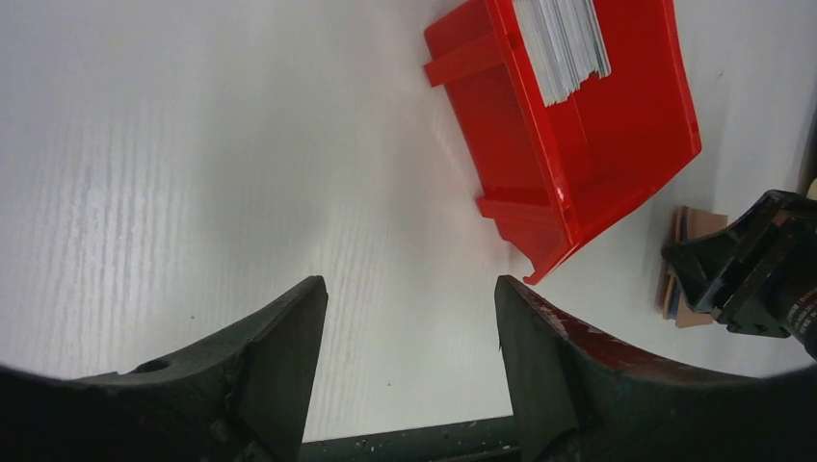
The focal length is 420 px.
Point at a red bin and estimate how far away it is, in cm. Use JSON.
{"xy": [577, 158], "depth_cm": 31.2}
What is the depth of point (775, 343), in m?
0.496
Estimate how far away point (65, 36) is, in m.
0.176
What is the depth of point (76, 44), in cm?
17.7
